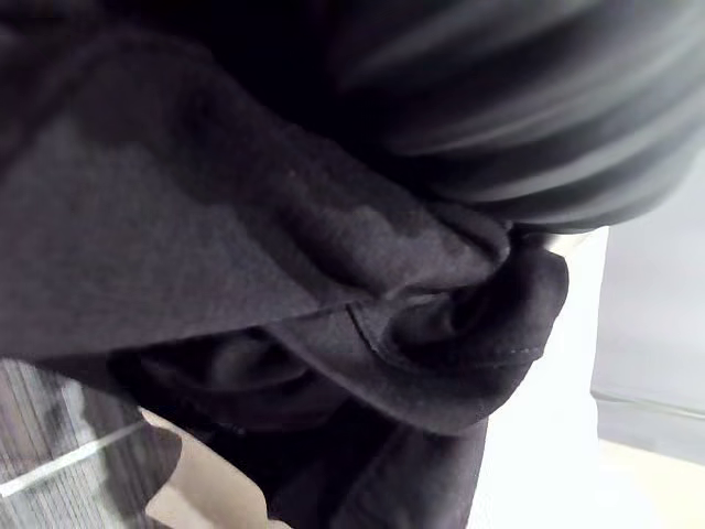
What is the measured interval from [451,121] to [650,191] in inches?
1.94

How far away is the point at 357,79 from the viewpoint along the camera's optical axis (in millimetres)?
61

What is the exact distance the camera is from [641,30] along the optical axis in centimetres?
4.2

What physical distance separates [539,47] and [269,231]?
0.049 metres

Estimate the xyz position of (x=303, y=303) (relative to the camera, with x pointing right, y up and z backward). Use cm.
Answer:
(-1.1, -0.5, -6.3)

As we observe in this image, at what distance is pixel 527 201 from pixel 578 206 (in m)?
0.012

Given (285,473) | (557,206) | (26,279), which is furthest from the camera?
(285,473)

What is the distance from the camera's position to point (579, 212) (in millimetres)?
71

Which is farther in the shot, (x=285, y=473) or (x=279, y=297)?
(x=285, y=473)

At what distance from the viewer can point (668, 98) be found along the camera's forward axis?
5.4 centimetres

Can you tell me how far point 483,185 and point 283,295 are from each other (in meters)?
0.043

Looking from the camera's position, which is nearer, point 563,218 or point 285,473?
point 563,218

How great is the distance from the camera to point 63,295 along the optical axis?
51mm

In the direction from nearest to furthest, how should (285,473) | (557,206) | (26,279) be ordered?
1. (26,279)
2. (557,206)
3. (285,473)

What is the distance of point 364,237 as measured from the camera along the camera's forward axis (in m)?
0.060

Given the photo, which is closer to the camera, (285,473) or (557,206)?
(557,206)

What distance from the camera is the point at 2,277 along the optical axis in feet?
0.152

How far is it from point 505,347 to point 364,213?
0.155 ft

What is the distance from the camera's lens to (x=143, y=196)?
5.4 centimetres

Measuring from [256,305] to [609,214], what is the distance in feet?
0.255

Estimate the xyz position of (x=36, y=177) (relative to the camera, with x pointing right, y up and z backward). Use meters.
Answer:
(-0.046, 0.014, -0.046)

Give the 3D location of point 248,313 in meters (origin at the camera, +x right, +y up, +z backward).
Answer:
(-0.021, -0.007, -0.061)

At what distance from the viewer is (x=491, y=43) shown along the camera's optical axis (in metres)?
0.045
